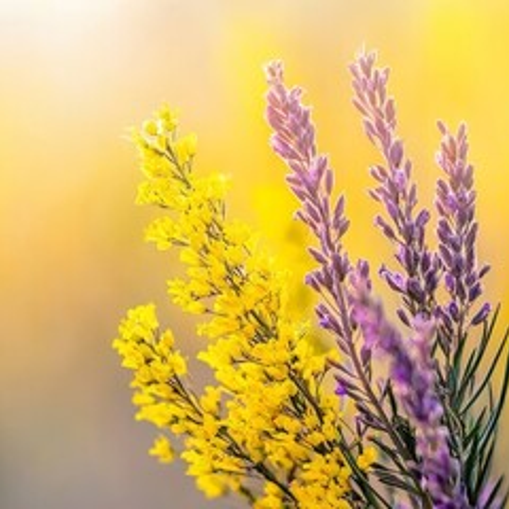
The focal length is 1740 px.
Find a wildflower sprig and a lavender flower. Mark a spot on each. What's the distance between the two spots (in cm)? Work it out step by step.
Wildflower sprig: pixel (334, 283), depth ≈ 45.3 cm
Lavender flower: pixel (395, 194), depth ≈ 44.9 cm
Offset in the image plane ≈ 2.8 cm
Depth offset = 45.3 − 44.9 = 0.4 cm
Straight-line distance = √(offset in the image plane² + depth offset²) = √(2.8² + 0.4²) = 2.8 cm
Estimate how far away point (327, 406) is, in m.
0.46
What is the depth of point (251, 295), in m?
0.46
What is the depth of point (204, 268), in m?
0.47
